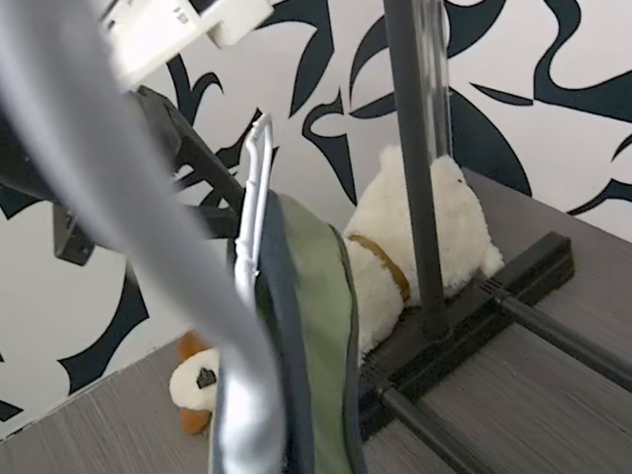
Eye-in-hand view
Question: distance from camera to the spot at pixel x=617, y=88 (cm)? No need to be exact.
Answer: Around 69 cm.

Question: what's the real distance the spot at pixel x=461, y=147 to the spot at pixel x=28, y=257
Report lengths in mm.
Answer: Best guess: 589 mm.

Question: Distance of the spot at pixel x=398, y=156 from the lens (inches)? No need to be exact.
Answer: 28 in or so.

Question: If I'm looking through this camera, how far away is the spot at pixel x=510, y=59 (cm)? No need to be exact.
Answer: About 78 cm from the camera.

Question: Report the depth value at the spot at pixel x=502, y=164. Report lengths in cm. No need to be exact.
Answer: It's 87 cm away.

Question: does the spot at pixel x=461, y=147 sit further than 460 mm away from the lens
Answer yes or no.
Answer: yes

